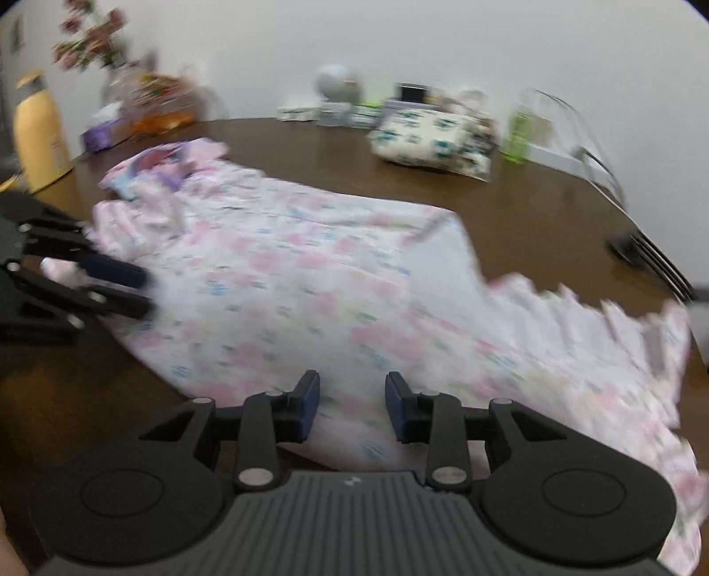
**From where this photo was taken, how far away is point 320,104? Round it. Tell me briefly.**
Seen from the camera, point 320,104 lies at a depth of 61 centimeters.

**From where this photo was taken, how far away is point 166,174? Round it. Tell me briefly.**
Seen from the camera, point 166,174 lies at a depth of 37 centimeters.

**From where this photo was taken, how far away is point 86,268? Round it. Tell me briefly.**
Seen from the camera, point 86,268 lies at a depth of 18 centimeters.

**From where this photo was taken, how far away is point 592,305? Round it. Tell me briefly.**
Seen from the camera, point 592,305 lies at a depth of 23 centimeters.

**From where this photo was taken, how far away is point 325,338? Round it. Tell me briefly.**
Seen from the camera, point 325,338 lies at a depth of 18 centimeters.

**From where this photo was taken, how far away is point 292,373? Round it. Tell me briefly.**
Seen from the camera, point 292,373 lies at a depth of 17 centimeters.

